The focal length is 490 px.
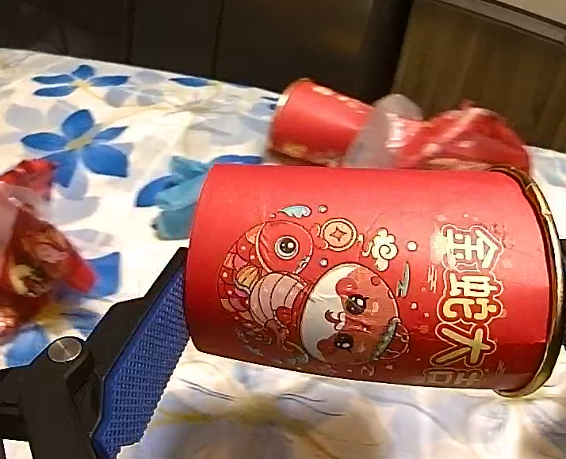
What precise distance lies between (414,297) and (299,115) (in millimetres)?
282

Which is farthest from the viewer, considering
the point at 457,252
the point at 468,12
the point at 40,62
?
the point at 468,12

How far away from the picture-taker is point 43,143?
352 millimetres

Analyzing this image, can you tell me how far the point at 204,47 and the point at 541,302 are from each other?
1.093 metres

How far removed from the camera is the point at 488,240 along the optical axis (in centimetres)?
9.5

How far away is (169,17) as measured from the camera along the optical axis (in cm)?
109.3

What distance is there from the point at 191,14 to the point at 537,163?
2.833 feet

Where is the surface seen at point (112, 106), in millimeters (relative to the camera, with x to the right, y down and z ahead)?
(-162, -107, 423)

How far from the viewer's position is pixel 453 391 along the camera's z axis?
235mm

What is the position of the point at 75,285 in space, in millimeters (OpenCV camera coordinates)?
(-99, 30, 216)

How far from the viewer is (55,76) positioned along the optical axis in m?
0.455

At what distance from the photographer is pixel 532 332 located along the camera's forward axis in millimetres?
92

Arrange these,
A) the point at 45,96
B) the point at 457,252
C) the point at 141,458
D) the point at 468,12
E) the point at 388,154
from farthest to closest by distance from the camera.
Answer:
the point at 468,12 > the point at 45,96 > the point at 388,154 > the point at 141,458 > the point at 457,252

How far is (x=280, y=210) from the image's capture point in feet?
0.349

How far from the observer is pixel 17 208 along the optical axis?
0.191 metres

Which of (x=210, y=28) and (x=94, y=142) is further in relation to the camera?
(x=210, y=28)

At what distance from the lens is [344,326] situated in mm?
100

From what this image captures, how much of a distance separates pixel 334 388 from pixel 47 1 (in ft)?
3.954

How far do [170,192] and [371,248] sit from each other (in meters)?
0.221

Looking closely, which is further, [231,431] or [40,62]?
[40,62]

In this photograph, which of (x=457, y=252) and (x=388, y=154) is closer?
(x=457, y=252)

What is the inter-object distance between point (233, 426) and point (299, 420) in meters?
0.031

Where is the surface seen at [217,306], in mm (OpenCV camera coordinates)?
(-15, 17, 107)
